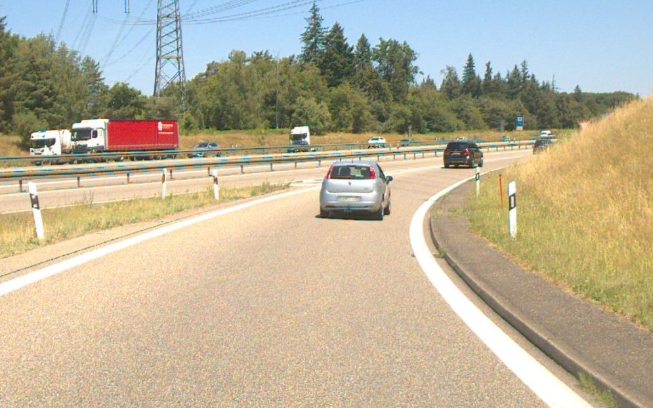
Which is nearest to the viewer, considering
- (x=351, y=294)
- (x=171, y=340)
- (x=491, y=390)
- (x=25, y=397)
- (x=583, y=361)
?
(x=25, y=397)

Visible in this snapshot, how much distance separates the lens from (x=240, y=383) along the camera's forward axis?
7.64 metres

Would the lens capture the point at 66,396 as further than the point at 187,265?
No

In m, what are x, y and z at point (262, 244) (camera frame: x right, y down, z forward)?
(-1.19, 0.73, 19.75)

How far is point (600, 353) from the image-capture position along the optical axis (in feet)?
28.5

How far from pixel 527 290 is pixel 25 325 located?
6082 millimetres

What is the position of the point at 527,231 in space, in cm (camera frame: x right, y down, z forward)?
(370, 49, 1965)

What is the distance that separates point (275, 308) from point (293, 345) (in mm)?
2325

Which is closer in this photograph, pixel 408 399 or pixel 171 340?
pixel 408 399

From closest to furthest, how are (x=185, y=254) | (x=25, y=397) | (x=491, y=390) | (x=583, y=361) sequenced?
1. (x=25, y=397)
2. (x=491, y=390)
3. (x=583, y=361)
4. (x=185, y=254)

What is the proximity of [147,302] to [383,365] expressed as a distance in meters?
4.02

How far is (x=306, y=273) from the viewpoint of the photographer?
50.2 feet

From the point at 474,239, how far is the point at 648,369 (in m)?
13.1

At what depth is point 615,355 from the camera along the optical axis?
851 centimetres

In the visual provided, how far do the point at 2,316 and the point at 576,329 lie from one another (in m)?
5.49

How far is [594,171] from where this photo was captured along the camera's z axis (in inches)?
1230

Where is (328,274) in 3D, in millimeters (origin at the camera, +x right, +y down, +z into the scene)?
(29, 969, 15395)

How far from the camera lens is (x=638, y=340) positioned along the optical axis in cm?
908

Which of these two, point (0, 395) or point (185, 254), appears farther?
point (185, 254)

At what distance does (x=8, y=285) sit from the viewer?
497 inches

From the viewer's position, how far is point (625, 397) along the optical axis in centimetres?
719

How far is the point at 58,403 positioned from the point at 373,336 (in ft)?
12.5

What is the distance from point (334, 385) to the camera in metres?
7.64
